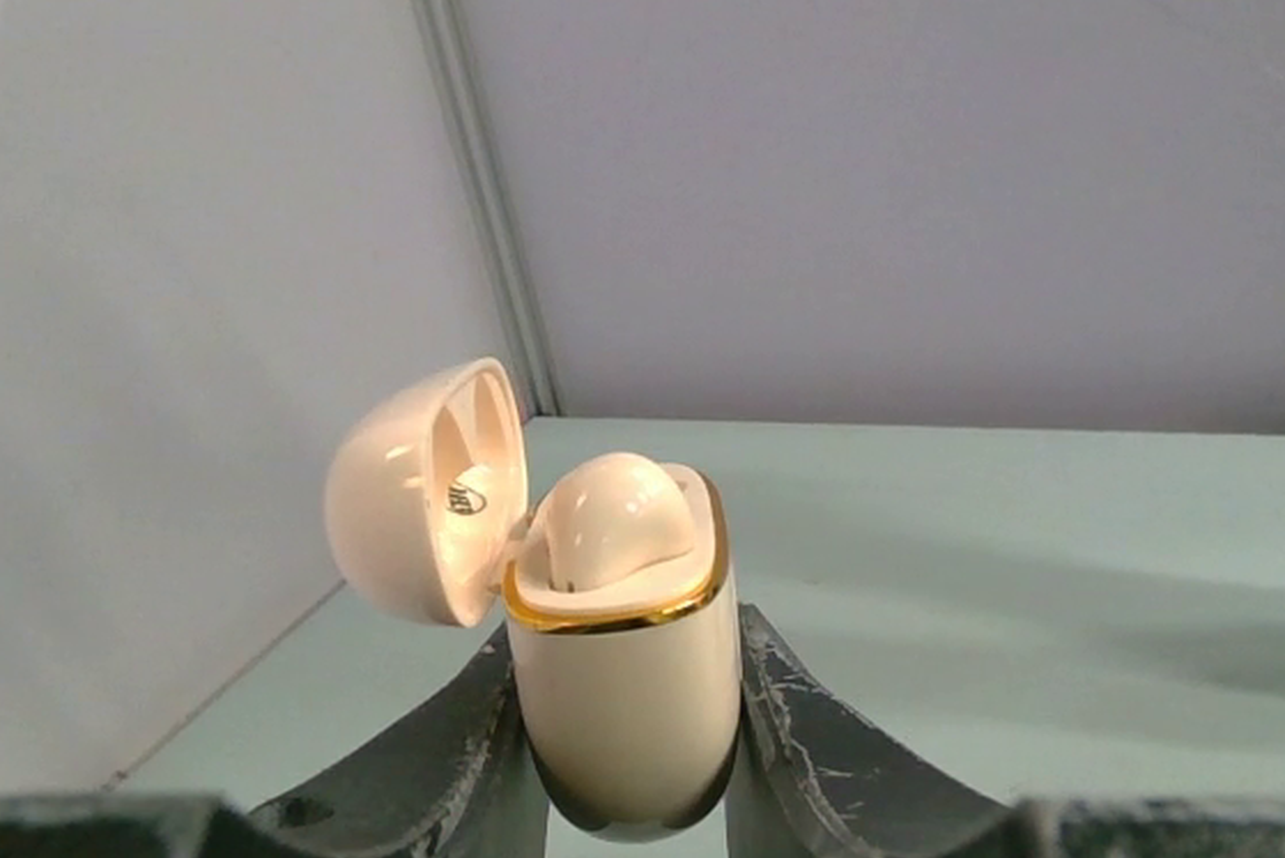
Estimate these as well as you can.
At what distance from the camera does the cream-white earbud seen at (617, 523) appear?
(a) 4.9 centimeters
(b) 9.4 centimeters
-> b
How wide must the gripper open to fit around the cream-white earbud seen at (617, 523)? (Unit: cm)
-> 1.4 centimeters.
